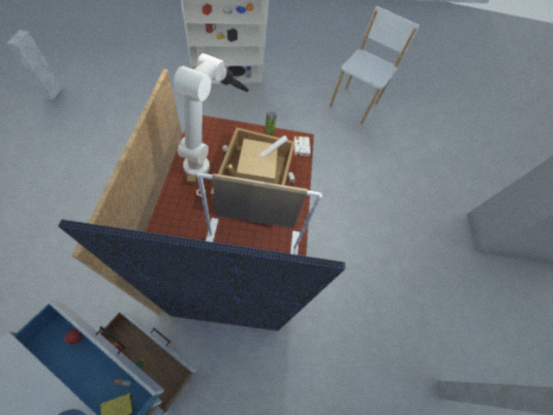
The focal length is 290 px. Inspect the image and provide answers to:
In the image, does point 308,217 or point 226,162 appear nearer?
point 308,217

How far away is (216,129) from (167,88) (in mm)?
304

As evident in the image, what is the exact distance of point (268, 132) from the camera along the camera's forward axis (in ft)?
5.123

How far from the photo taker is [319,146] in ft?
9.183

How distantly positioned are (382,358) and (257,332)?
85.6cm

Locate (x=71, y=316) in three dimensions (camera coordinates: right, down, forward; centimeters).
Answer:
(-83.0, 44.2, 116.5)

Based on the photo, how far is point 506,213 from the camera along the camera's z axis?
2.183m

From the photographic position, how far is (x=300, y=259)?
73.8 centimetres

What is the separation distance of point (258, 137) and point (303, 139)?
0.273 meters

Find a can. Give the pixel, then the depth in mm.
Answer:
(270,123), 1500 mm

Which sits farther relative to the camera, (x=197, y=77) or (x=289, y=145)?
(x=289, y=145)

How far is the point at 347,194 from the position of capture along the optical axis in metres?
2.564

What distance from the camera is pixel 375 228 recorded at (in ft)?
7.953

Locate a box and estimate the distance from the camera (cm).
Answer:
[301,146], 154.5 cm

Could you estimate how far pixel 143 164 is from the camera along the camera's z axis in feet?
4.225

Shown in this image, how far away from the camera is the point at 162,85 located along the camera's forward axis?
1.367 meters

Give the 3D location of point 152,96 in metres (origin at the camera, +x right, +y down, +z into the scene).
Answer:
(-0.559, -0.501, 1.298)

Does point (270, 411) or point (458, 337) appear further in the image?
point (458, 337)

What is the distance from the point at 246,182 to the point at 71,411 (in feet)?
3.265
